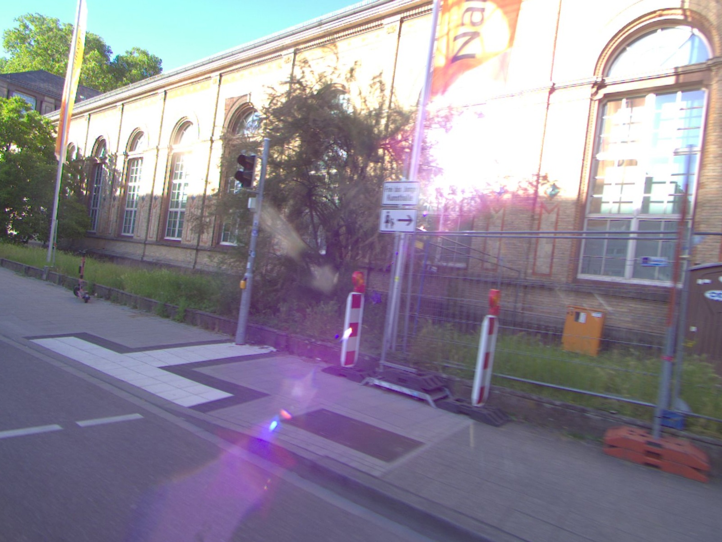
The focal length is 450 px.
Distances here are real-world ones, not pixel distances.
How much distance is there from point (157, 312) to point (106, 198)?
20.3 metres

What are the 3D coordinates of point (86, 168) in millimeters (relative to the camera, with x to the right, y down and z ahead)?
(-17502, -6280, 29324)

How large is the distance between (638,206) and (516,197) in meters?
2.71

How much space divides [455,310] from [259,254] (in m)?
4.58

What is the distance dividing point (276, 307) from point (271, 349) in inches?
60.1

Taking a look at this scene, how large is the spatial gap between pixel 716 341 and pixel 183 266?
1953cm

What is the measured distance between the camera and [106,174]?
2738 centimetres

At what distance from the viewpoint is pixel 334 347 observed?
6.89 metres

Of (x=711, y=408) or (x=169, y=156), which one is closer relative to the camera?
(x=711, y=408)

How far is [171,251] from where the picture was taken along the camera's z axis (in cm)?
2166

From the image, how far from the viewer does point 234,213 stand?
9606 millimetres

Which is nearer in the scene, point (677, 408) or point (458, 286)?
point (677, 408)

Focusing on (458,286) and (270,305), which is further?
(458,286)

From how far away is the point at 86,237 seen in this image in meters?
25.5

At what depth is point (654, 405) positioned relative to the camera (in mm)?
4702

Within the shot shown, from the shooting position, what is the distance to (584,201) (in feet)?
33.9

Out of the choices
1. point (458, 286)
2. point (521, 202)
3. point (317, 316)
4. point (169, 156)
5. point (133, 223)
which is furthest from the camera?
point (133, 223)

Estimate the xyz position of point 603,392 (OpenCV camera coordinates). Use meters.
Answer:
(2.80, 1.35, 5.00)

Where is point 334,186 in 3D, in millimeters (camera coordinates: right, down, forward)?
(-587, -1794, 9947)

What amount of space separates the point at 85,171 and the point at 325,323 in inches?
1114

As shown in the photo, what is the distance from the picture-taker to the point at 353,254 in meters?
9.22

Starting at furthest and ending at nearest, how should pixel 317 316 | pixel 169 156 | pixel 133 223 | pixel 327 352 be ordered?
1. pixel 133 223
2. pixel 169 156
3. pixel 317 316
4. pixel 327 352

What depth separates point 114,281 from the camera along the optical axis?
482 inches
